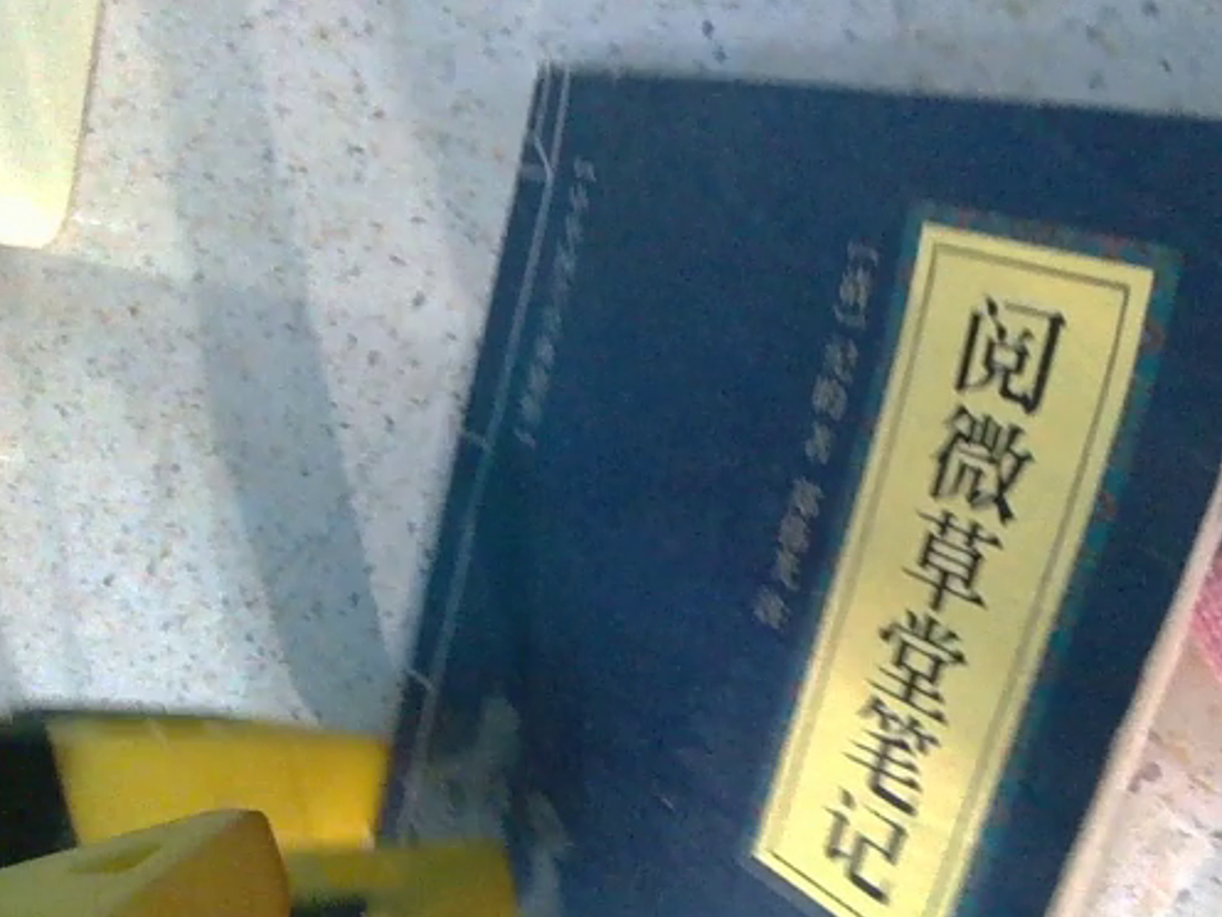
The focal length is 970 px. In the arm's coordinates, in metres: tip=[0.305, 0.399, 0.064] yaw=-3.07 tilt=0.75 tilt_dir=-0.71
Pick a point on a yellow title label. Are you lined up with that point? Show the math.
Yellow title label: at (976, 568)
Spot straight below the gripper: (915, 782)
Offset right in the image ≈ 0.010 m
Offset up in the image ≈ 0.027 m
Image right, in the arm's axes = (cos(yaw), sin(yaw)) = (cos(-3.07), sin(-3.07)) = (-0.997, -0.072)
Image up, in the arm's axes = (-sin(yaw), cos(yaw)) = (0.072, -0.997)
Move = offset right × image right + offset up × image up = 0.010 × (-0.997, -0.072) + 0.027 × (0.072, -0.997) = (-0.008, -0.028) m
New position = tip + move = (0.305, 0.399) + (-0.008, -0.028) = (0.297, 0.371) m
Distance to move = √((-0.008)² + (-0.028)²) = 0.029 m
Lined up (within 0.02 m)? 0.029 ≥ 0.02, so no
